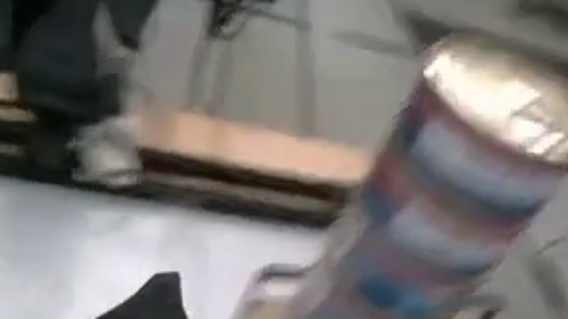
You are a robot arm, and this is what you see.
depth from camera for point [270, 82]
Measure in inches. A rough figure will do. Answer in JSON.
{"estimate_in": 108}

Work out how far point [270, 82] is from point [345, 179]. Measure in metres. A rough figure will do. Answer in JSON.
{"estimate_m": 1.91}

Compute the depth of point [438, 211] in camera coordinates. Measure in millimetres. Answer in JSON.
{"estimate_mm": 280}

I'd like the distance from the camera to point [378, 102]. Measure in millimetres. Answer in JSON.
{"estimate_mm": 2989}

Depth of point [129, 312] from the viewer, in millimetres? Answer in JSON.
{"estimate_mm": 92}

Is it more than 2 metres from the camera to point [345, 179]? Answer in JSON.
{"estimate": false}

